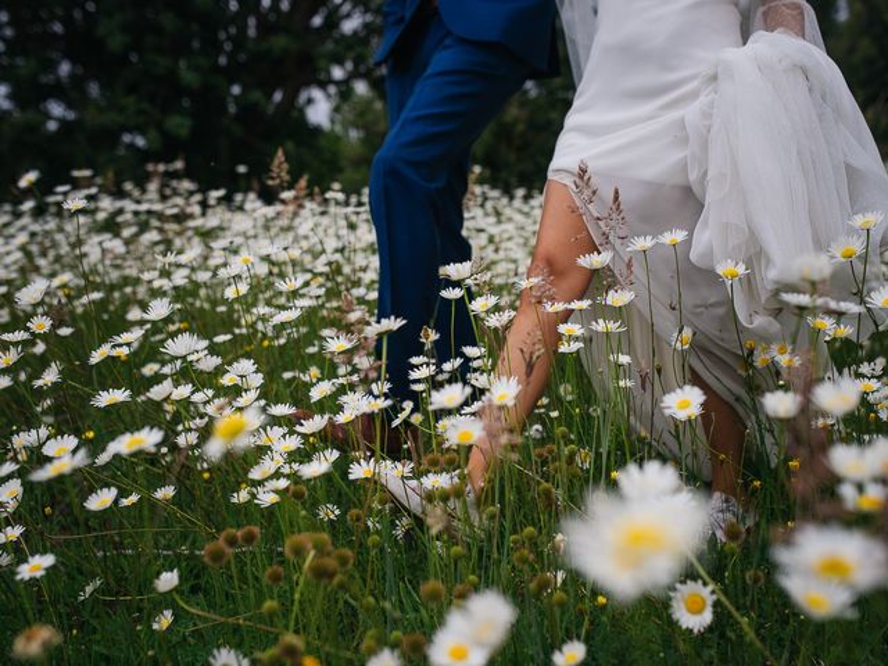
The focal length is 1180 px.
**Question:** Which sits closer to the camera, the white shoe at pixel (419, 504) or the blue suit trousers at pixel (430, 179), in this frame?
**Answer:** the white shoe

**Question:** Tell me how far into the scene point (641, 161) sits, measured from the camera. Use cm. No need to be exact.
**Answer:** roughly 221 cm

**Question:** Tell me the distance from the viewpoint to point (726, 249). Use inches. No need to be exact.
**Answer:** roughly 81 in

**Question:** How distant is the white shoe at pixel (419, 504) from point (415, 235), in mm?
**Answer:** roughly 717 mm

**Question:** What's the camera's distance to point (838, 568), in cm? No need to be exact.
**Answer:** roughly 119 cm

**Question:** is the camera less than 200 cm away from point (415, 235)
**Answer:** no

